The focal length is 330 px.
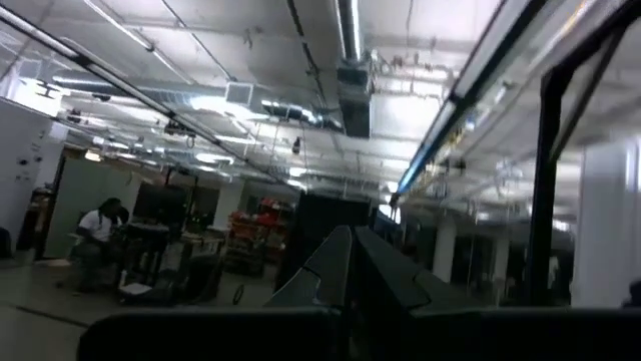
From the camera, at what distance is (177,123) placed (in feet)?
14.96

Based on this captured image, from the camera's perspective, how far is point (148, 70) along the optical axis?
371.2 cm

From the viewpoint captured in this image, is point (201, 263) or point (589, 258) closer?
point (589, 258)

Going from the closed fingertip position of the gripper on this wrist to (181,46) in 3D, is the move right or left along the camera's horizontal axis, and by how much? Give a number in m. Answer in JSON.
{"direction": "left", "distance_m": 1.417}

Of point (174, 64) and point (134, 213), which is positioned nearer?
point (174, 64)

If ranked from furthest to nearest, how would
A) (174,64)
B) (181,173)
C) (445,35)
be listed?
(181,173), (174,64), (445,35)

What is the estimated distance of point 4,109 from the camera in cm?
395.0

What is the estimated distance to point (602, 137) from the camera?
286.5 cm

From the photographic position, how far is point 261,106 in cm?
366.6

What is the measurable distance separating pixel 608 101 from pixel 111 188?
17.876 ft

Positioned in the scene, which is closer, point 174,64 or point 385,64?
point 385,64

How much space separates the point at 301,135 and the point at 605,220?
345.4 cm

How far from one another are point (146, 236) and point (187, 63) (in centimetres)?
211.7

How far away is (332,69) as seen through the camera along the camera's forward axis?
3.11 meters

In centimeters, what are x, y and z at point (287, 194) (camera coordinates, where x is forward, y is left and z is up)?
(484.2, 52.8, -15.7)

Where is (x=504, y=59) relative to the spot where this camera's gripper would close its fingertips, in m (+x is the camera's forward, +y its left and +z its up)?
(1.767, -1.046, 0.741)

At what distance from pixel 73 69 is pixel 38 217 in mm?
2084

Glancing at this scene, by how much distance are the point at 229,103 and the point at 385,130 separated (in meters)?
1.84

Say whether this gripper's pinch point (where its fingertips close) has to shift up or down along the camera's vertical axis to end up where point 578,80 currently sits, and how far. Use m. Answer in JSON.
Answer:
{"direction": "up", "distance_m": 0.286}

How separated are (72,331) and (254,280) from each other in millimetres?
2254

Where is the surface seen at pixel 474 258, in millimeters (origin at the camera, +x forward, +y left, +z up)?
(4115, -1923, -952)

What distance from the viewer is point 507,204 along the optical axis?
4.23m

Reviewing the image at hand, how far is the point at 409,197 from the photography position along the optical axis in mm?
4415

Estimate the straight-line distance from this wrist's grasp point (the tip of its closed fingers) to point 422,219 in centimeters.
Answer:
442.0

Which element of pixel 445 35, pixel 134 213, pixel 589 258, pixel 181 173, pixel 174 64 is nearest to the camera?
pixel 445 35

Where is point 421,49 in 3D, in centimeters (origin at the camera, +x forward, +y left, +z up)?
(265.6, -80.4, 110.0)

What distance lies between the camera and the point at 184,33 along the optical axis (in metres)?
3.04
